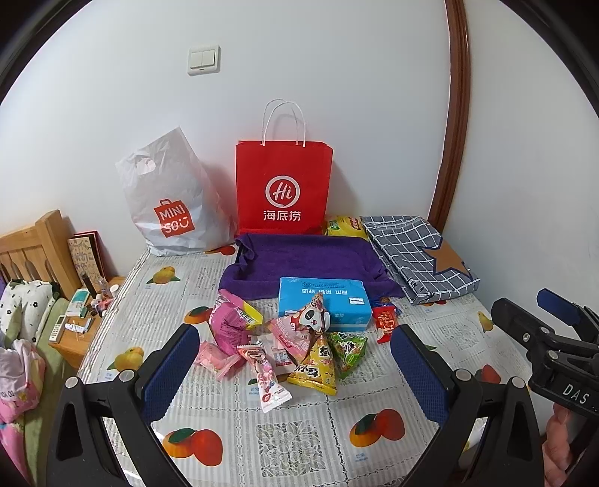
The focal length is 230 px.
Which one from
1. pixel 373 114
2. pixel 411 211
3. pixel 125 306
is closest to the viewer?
pixel 125 306

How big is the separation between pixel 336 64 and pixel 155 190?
57.3 cm

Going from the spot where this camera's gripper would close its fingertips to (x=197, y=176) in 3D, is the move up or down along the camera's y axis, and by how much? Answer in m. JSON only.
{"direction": "up", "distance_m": 0.224}

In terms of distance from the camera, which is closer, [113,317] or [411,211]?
[113,317]

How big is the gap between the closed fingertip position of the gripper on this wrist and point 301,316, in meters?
0.183

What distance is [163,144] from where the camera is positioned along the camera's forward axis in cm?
36.7

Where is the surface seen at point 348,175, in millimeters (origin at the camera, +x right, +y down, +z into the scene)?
(161, -254, 653)

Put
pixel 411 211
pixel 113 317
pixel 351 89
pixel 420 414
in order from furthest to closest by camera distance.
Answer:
pixel 411 211
pixel 351 89
pixel 113 317
pixel 420 414

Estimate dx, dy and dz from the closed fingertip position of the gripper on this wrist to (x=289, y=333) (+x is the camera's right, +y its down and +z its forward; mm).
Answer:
(-8, 69, 183)

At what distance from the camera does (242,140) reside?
1.814ft

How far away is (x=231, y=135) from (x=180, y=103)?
0.602 feet

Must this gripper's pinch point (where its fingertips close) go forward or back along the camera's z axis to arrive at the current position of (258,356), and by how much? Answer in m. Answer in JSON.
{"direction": "forward", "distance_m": 0.163}

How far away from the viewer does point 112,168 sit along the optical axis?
0.507 meters

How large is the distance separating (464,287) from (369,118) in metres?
0.535

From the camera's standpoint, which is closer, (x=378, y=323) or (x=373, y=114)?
(x=378, y=323)

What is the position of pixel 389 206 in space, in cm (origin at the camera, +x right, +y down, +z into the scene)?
(32.3, -18.3, 72.6)

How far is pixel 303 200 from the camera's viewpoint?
561 mm

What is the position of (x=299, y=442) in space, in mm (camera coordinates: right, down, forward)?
(5, 226, 220)

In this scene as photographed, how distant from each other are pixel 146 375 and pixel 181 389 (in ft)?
0.882

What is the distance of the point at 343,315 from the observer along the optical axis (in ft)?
1.172

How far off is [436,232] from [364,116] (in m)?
0.420

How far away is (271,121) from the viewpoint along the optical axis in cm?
53.7

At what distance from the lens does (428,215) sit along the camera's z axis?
0.766 meters

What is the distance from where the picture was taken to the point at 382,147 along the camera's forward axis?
61.0 cm

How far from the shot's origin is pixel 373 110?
1.776ft

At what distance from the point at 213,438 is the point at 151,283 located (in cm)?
37.2

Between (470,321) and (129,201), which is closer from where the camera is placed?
(470,321)
